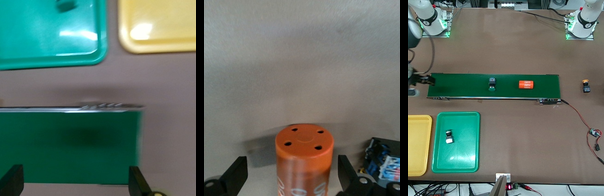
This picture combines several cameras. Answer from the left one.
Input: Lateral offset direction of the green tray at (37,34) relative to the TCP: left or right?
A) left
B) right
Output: A)
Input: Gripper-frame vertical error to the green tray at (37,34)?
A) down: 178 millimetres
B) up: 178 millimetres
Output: B)
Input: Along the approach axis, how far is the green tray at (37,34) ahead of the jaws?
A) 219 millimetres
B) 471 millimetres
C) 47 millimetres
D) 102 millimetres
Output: A)
